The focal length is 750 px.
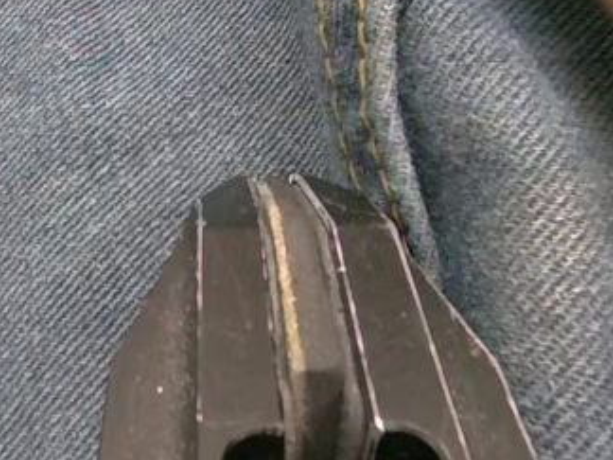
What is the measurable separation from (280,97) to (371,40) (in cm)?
2.3

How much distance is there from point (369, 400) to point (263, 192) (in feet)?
0.082

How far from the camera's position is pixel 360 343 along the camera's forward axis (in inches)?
2.42

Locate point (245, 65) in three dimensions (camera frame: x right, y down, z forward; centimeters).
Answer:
(-0.8, -2.2, 10.1)

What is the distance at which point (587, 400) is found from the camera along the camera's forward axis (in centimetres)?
7.4

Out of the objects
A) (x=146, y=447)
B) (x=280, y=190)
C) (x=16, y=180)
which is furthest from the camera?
(x=16, y=180)

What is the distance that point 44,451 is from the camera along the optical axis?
8.6cm

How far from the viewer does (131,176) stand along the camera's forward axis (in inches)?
3.82

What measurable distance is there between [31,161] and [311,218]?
0.047 metres

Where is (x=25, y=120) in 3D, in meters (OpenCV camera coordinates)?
(-0.039, -0.015, 0.100)

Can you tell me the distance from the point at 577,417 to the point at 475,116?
30 millimetres

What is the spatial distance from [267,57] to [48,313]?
0.145 feet

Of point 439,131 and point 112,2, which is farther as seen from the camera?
point 112,2

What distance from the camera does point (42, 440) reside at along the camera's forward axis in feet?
0.284

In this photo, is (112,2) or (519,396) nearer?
(519,396)

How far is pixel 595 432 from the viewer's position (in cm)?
7.4

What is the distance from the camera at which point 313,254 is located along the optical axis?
0.224ft

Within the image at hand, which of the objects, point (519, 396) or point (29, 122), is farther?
point (29, 122)

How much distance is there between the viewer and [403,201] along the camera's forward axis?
3.19 inches

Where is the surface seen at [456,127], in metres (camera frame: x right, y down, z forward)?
(0.015, -0.011, 0.079)

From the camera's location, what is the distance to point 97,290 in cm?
9.3

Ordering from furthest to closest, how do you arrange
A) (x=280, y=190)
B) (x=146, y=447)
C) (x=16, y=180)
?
(x=16, y=180) > (x=280, y=190) > (x=146, y=447)
